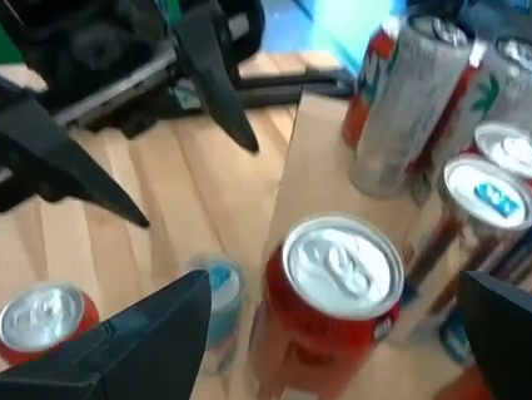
Input: Which half of the picture would contain the red cola can at (502,143), left or right, after a flip that keeps the top and bottom edges where they are?
A: left B: right
Output: A
Input: If the robot's rightward approach in the camera view was meant to end in line with the red cola can at (502,143), which error did it make, overshot or stopped short?
A: stopped short B: overshot
Output: A
